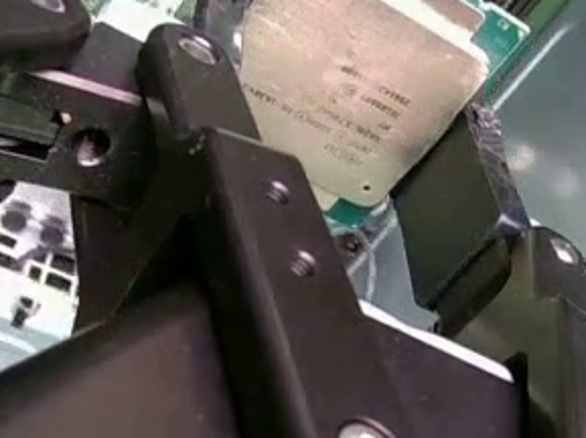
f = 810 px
Operator: What's the depth of the point at <463, 67> in this frame in millimeters?
Robot: 145
Operator: the point at <303, 329> further than 160 mm from cam
Robot: no
Operator: How much distance separates the camera from the point at <445, 351> in millimeters?
Robot: 97
Operator: Does the point at <74, 122> fall at a range of less than 200 mm from the camera?
Robot: yes
Operator: Is the point at <272, 319> in excess of 40 mm from the lens?
Robot: yes
Operator: Depth of the point at <264, 153> from the viewer in millimeters?
Robot: 97
Operator: What depth would a depth sensor at the camera report for the point at <520, 118> in millimeters?
Robot: 274
Operator: how far the point at <264, 153> from the point at <272, 319>
Measure in millimeters.
Robot: 29
